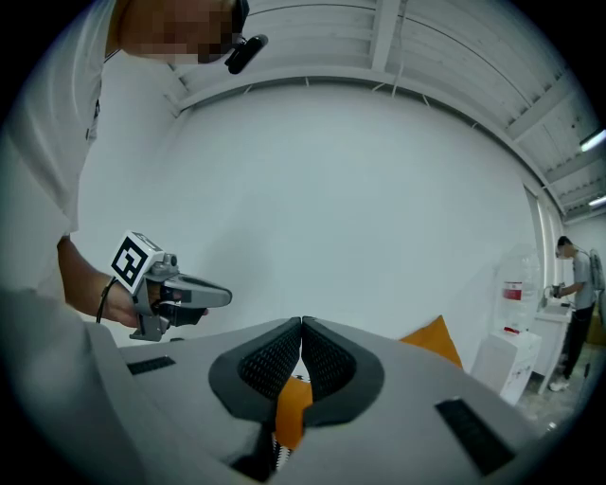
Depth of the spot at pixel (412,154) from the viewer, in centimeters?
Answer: 71.4 centimeters
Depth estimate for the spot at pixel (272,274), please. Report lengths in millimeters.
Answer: 687 millimeters
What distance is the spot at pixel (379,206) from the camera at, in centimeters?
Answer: 68.5 centimeters
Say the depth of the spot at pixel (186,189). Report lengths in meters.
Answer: 0.842 meters
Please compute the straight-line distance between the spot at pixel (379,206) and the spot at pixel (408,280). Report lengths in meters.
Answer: 0.406 meters
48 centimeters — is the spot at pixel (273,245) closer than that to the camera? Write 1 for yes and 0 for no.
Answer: 0
